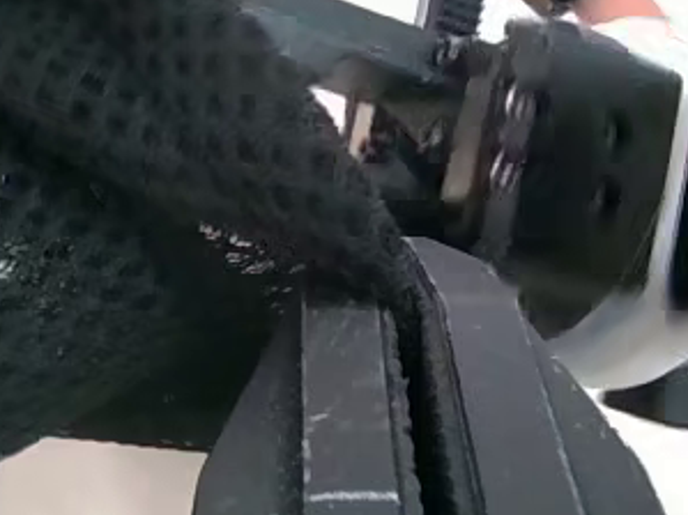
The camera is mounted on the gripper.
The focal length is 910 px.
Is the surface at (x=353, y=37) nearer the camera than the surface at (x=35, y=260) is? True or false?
false
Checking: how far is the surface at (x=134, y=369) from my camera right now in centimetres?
The camera depth at the surface at (x=134, y=369) is 8.7 cm.
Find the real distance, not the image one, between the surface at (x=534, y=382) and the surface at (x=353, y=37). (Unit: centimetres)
distance from the surface at (x=534, y=382) to the surface at (x=353, y=37) is roughly 7.3 cm
